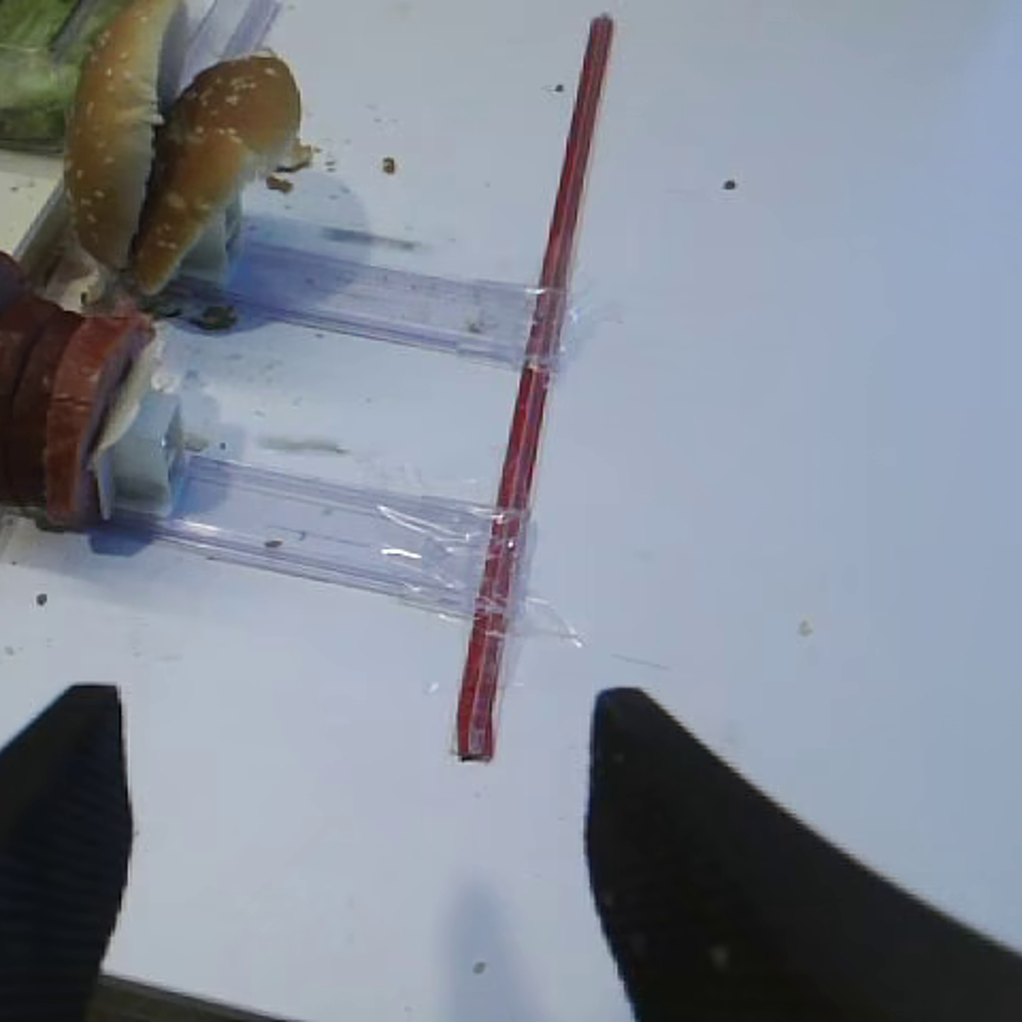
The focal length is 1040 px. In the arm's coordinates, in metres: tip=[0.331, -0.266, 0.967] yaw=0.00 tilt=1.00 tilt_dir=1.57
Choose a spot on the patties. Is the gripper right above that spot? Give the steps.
Patties: pixel (24, 407)
Going straight down, the gripper lands at: (354, 1020)
Error right in the picture ~ -0.095 m
Error up in the picture ~ 0.149 m
Picture right, in the arm's axes = (cos(yaw), sin(yaw)) = (cos(0.00), sin(0.00)) = (1.000, 0.000)
Picture up, in the arm's axes = (-sin(yaw), cos(yaw)) = (0.000, 1.000)
Move = error right * picture right + error up * picture up = -0.095 * (1.000, 0.000) + 0.149 * (0.000, 1.000) = (-0.095, 0.149) m
New position = tip + move = (0.331, -0.266) + (-0.095, 0.149) = (0.236, -0.117) m
Distance to move = sqrt((-0.095)**2 + 0.149**2) = 0.177 m
Lined up (within 0.02 m)? 0.177 >= 0.02, so no
